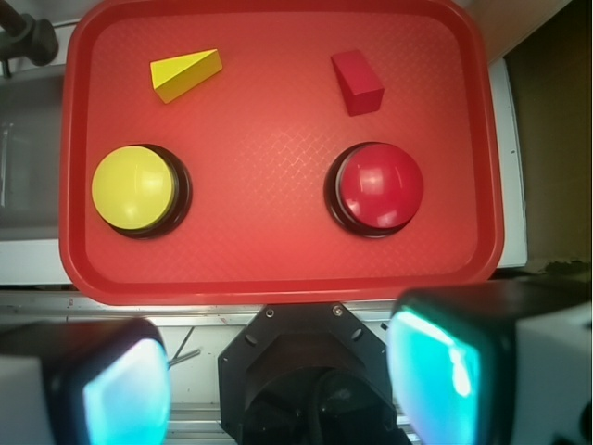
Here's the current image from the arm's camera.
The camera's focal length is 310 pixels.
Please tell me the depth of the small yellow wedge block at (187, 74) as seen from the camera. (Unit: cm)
27.0
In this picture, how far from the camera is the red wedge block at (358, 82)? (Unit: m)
0.269
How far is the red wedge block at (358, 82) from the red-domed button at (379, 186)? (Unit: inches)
3.9
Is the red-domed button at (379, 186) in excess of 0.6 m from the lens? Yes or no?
no
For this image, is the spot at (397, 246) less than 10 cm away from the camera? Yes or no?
no
